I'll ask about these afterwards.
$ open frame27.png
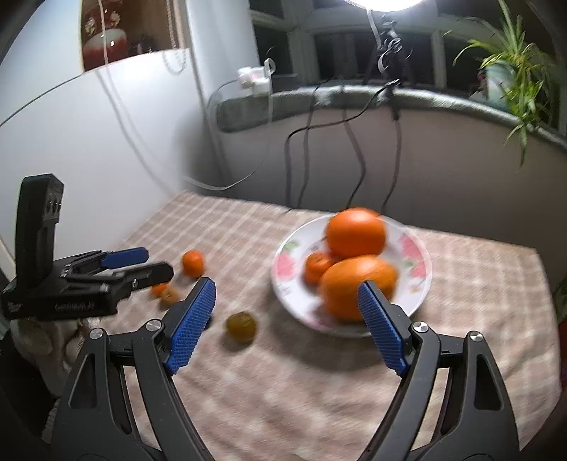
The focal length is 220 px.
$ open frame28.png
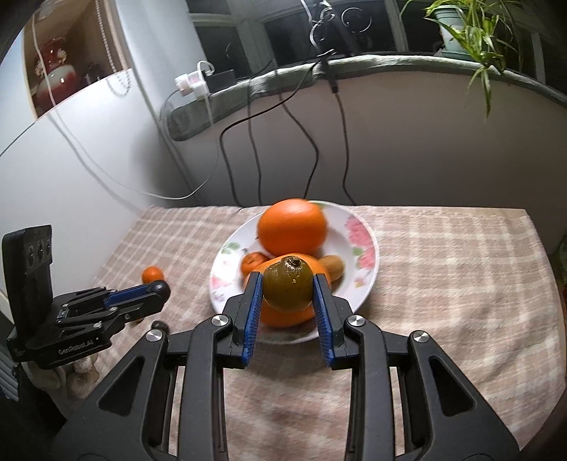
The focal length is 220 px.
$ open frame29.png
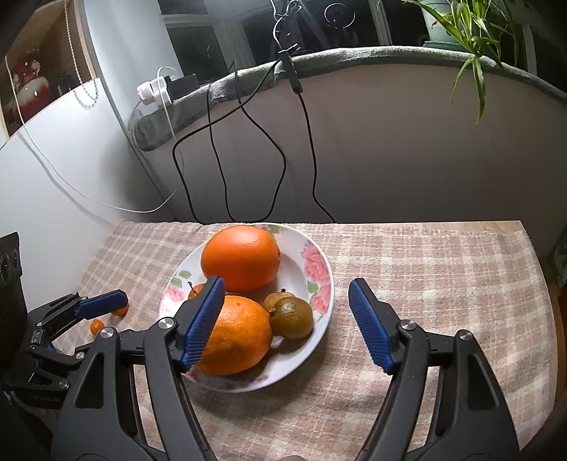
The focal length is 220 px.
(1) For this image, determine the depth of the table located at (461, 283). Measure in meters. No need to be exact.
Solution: approximately 0.15m
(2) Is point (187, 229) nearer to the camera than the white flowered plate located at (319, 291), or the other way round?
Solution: the white flowered plate located at (319, 291)
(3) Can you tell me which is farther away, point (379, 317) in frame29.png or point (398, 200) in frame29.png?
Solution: point (398, 200) in frame29.png
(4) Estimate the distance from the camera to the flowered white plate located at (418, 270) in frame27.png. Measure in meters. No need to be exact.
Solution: approximately 0.21m
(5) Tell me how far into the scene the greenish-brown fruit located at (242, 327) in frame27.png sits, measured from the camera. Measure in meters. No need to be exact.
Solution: approximately 0.20m
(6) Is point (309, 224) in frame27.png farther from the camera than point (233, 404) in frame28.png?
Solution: yes
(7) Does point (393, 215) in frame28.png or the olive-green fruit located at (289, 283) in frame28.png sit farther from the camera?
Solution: point (393, 215) in frame28.png
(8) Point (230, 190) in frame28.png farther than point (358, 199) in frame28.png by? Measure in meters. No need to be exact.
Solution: approximately 0.13m
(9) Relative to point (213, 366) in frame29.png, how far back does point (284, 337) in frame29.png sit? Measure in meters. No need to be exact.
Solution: approximately 0.03m
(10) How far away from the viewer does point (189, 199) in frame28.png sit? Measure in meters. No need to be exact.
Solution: approximately 0.65m
